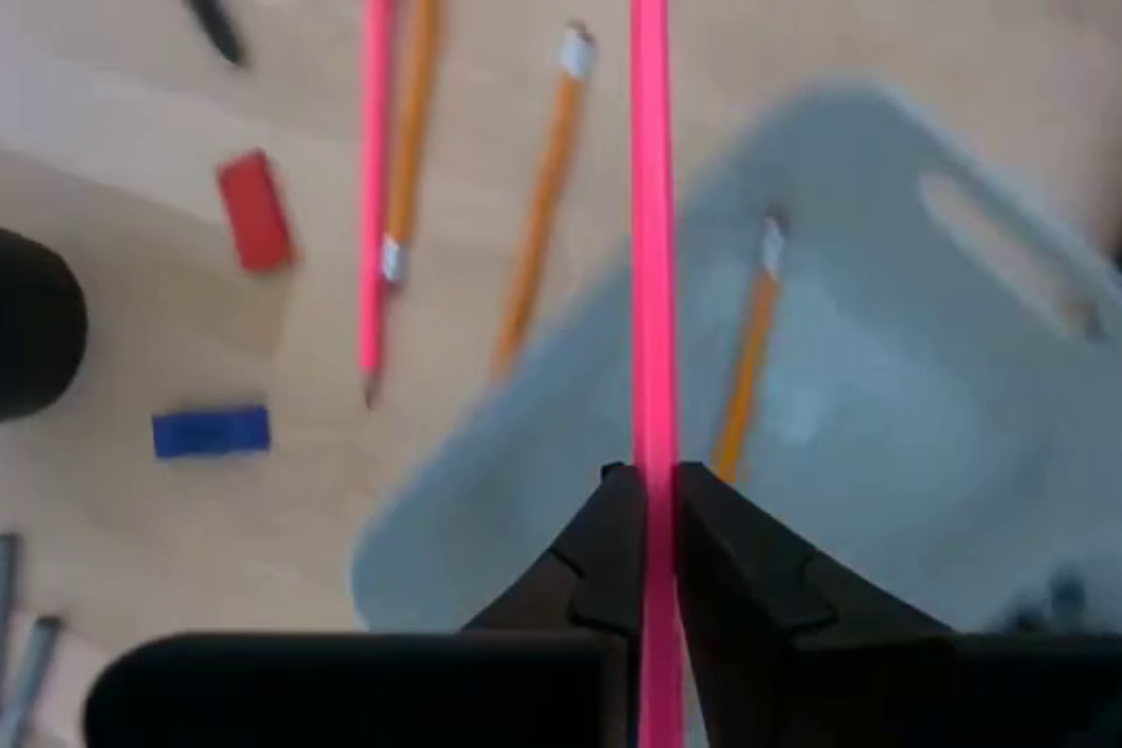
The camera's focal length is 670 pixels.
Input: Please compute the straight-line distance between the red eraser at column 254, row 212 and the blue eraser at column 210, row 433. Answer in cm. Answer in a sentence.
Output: Measured in 3D, the distance from the red eraser at column 254, row 212 to the blue eraser at column 210, row 433 is 9.2 cm.
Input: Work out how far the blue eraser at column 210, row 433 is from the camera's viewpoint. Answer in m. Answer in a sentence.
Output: Along the camera's viewing axis, the blue eraser at column 210, row 433 is 0.275 m out.
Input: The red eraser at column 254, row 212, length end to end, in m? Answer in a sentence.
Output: Tip to tip, the red eraser at column 254, row 212 measures about 0.051 m.
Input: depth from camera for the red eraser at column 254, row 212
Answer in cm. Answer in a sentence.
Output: From the lens, the red eraser at column 254, row 212 is about 27.2 cm away.
